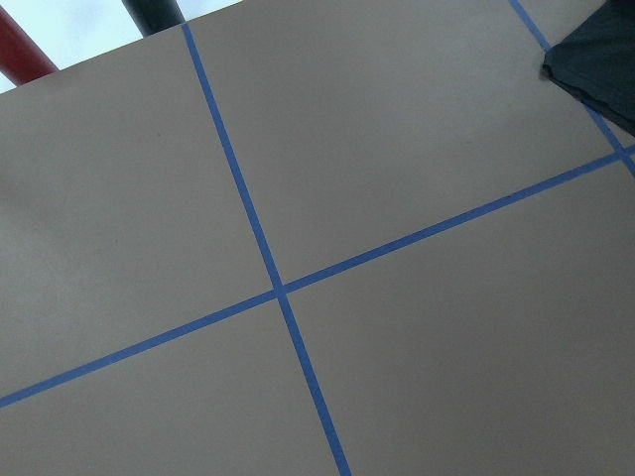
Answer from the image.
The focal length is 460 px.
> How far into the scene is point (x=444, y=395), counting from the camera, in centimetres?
About 44.0 centimetres.
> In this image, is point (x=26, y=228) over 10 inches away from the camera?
yes
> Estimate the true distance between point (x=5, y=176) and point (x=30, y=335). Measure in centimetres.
Close to 20.9 centimetres.
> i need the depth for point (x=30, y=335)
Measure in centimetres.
49.8 centimetres from the camera.
